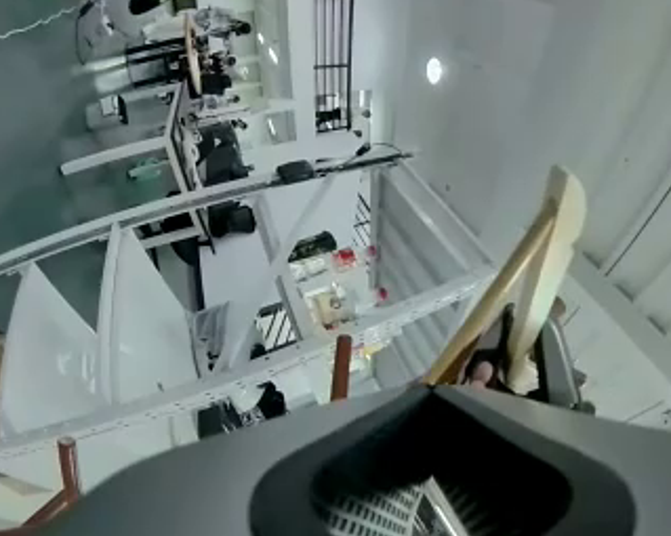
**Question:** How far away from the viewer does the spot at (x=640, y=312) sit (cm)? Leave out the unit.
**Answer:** 104.2

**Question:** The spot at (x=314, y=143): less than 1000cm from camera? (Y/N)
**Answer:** Y.

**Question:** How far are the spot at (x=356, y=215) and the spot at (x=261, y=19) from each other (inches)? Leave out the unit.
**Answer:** 146.7

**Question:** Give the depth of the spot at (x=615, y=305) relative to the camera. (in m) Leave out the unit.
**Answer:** 1.087

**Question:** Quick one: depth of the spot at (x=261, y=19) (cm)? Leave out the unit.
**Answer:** 457.6

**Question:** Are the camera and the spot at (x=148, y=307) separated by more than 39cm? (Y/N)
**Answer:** Y.

